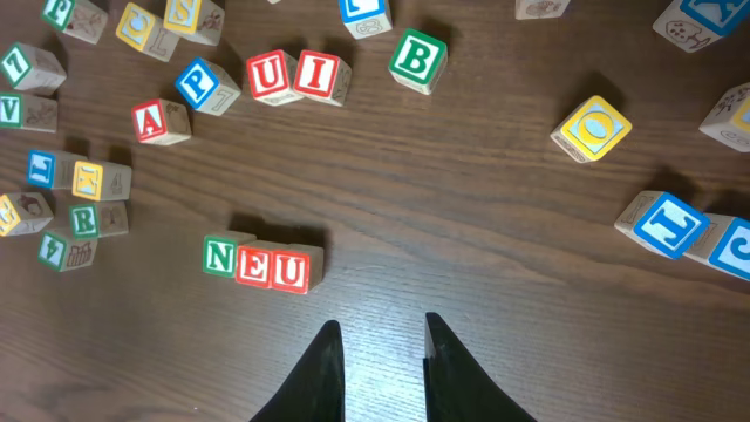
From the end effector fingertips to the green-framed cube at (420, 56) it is 8.2 inches.
